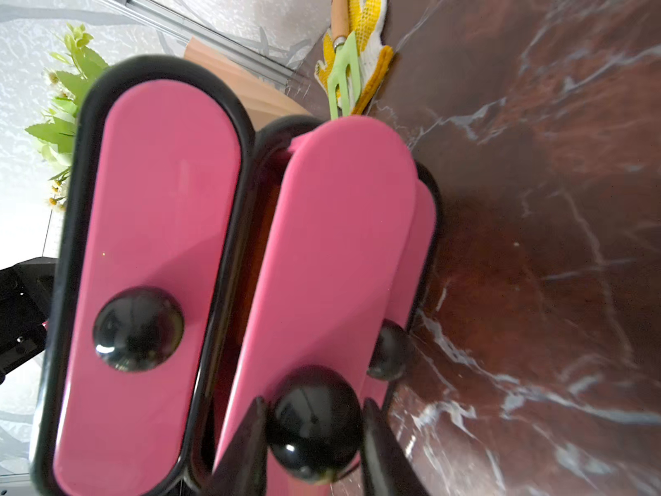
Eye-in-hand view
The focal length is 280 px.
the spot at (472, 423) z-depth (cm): 14.2
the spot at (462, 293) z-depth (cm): 16.0
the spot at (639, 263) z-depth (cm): 10.4
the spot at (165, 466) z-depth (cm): 12.9
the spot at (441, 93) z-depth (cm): 20.3
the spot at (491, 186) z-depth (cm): 15.7
